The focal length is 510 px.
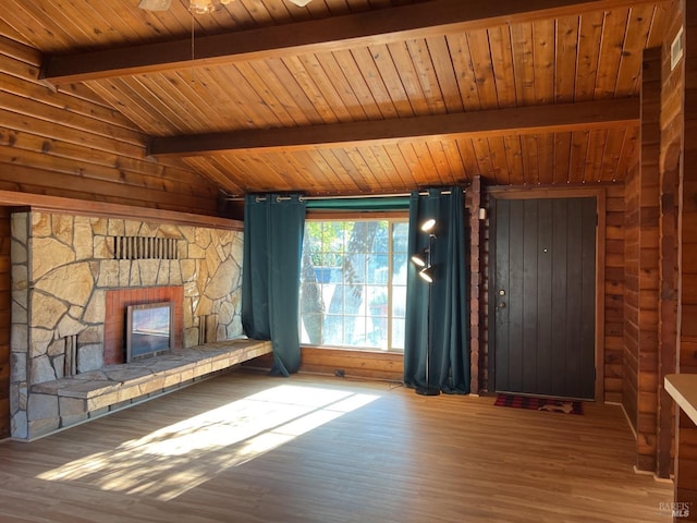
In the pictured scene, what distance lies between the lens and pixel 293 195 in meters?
6.04

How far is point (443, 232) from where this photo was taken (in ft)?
18.1

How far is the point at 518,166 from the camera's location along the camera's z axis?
4.96 metres

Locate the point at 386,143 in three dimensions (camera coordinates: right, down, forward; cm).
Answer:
(33, -105, 452)

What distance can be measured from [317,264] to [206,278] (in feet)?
4.36

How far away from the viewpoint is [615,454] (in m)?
3.73

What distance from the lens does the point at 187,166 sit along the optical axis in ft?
18.8

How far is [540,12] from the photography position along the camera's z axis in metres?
2.78

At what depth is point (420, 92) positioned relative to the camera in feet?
13.0

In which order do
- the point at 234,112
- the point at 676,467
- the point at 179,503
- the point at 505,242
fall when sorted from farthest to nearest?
the point at 505,242 > the point at 234,112 > the point at 179,503 > the point at 676,467

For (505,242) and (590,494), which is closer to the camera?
(590,494)

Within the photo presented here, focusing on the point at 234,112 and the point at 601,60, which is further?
the point at 234,112

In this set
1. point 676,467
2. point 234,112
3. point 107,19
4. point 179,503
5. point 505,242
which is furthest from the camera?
point 505,242

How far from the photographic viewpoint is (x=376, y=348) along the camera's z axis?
6.04 metres

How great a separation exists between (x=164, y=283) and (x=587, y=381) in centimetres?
441

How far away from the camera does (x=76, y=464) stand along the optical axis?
3.44 metres

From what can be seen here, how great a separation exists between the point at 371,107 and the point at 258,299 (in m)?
2.93

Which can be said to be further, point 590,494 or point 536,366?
point 536,366

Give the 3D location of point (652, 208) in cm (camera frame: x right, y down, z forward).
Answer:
(201, -35, 336)

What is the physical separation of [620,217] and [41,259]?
521cm

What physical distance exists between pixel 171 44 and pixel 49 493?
3.00 m

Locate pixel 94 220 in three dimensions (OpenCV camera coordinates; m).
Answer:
(-2.20, -0.35, 4.39)

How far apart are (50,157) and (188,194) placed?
1.76 metres
